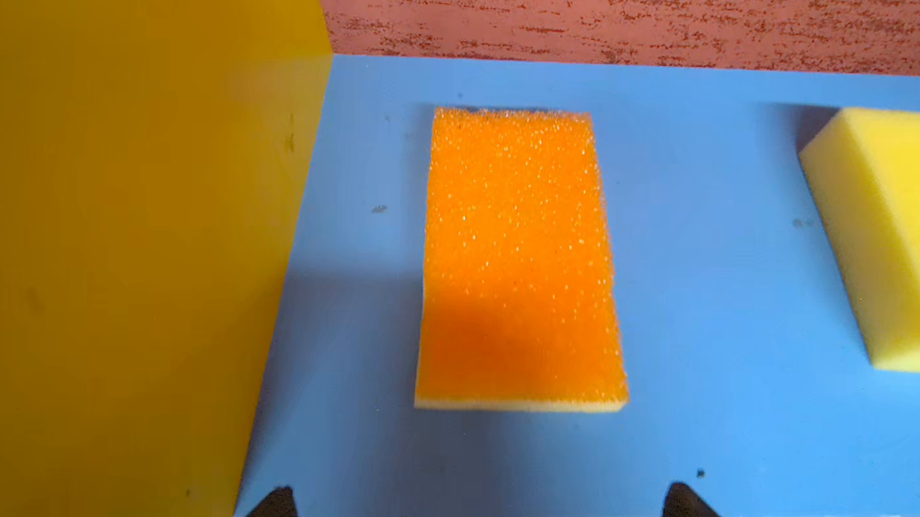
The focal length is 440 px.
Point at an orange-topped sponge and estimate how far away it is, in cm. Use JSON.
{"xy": [519, 315], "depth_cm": 15.1}
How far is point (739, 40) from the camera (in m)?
0.370
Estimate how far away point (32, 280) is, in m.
0.073
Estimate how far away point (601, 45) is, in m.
0.381
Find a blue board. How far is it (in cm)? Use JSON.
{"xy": [815, 437], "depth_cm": 15.4}
